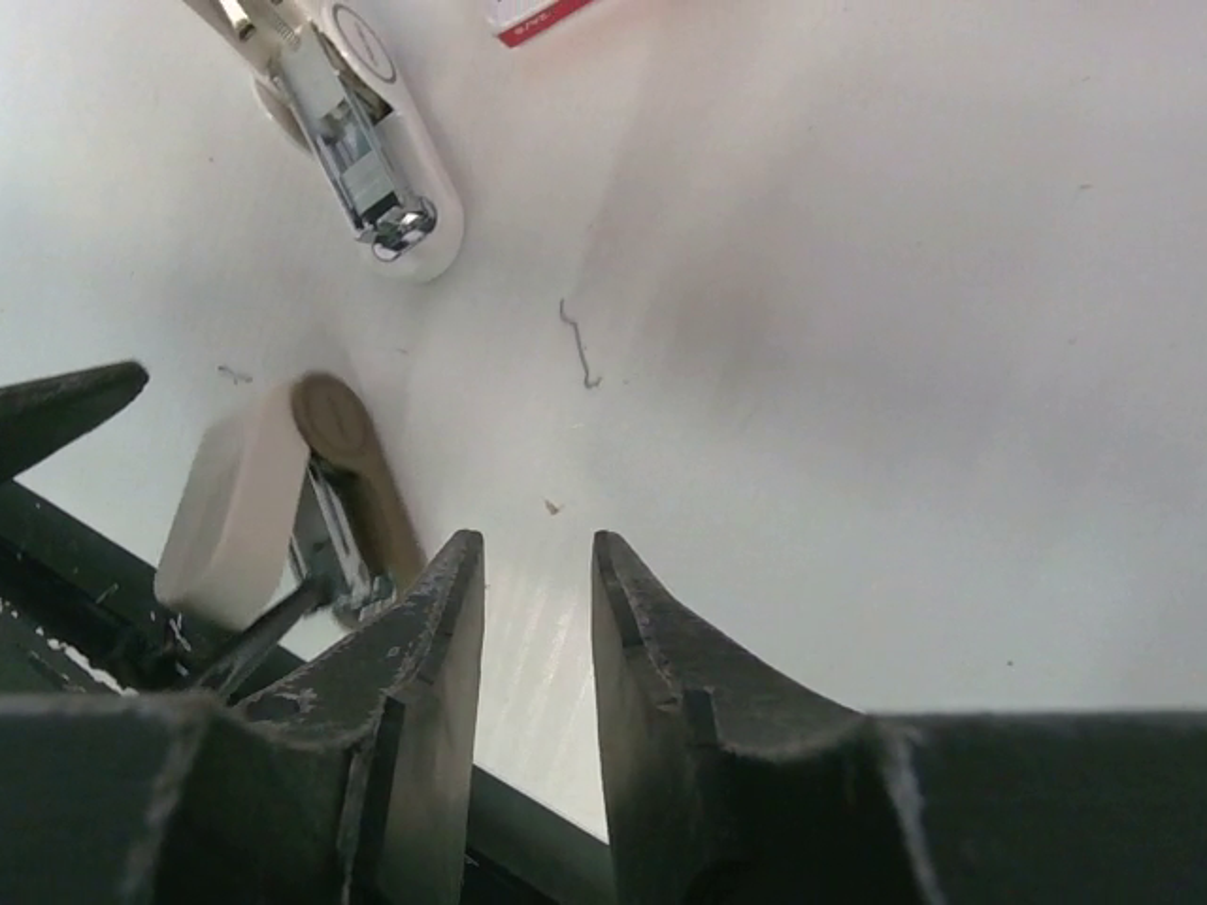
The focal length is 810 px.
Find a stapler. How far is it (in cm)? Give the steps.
Position in the image: (325, 74)
Edges: (300, 145), (401, 75)
Span in the image = √((401 − 300)² + (145 − 75)²) = 123 px
Real span ≈ 3.0 cm
Depth = focal length × real span ÷ span in the image = 810 × 3.0 ÷ 123 = 19.8 cm
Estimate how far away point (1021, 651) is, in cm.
15.1
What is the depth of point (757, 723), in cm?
6.7
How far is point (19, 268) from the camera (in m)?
0.27
